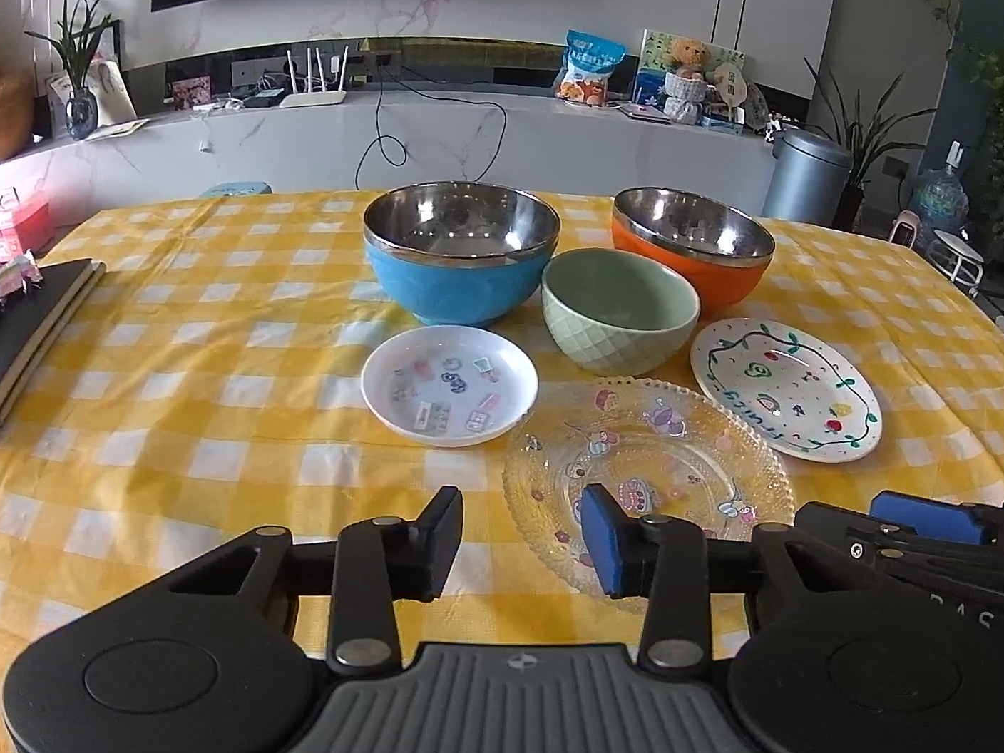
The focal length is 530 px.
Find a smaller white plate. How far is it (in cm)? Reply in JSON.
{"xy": [441, 386], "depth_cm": 29.9}
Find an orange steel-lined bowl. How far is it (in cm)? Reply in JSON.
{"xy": [698, 231], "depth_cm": 40.2}
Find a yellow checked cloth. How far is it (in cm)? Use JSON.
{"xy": [195, 408], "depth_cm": 26.6}
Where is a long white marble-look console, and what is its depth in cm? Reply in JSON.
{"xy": [555, 144], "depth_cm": 146.5}
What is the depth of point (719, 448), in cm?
27.8
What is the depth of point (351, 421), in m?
0.274
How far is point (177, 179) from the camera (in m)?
1.333
